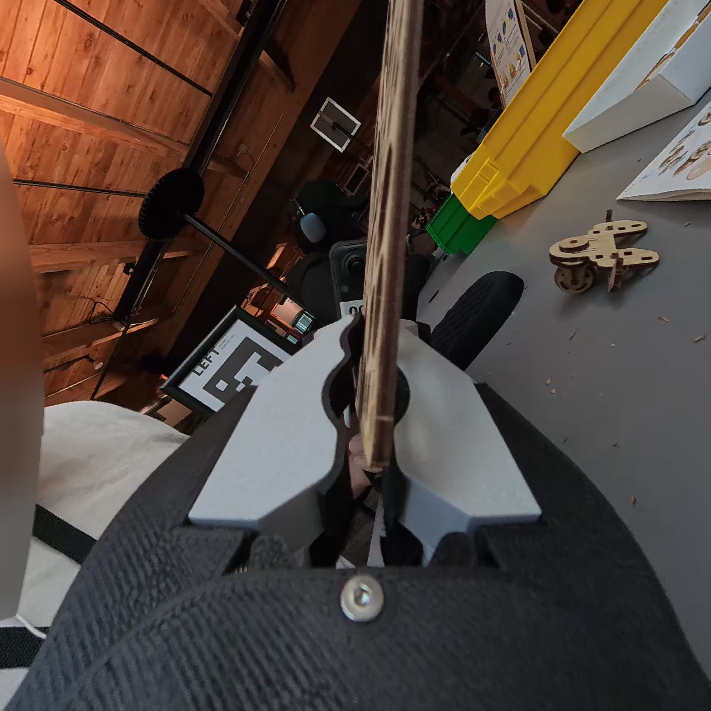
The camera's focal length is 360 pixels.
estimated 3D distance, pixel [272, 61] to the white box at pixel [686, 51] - 5313 mm.
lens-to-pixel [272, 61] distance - 4233 mm.
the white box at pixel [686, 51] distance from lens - 223 mm.
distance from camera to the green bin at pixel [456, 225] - 696 mm.
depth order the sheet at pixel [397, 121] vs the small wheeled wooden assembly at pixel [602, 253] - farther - The small wheeled wooden assembly.
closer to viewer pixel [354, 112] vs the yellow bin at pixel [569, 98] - The yellow bin at pixel [569, 98].
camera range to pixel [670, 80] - 229 mm.
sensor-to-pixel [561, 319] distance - 217 mm.
